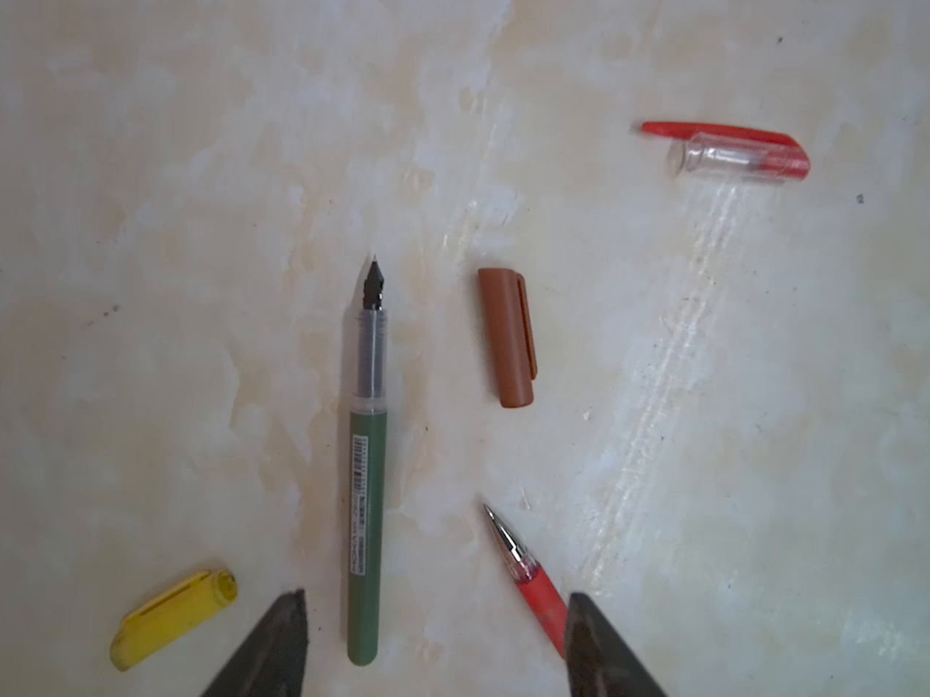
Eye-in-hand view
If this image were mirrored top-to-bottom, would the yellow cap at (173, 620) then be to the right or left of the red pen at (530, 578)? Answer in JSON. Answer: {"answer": "left"}
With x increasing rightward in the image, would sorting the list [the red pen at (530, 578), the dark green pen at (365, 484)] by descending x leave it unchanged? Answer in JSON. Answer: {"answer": "yes"}
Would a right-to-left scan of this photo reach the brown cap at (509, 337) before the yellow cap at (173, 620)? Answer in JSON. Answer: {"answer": "yes"}
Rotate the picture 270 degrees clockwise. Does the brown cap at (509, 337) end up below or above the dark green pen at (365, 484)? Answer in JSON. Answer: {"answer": "above"}
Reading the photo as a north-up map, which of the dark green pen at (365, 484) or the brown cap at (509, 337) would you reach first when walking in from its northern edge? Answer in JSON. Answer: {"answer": "the brown cap"}
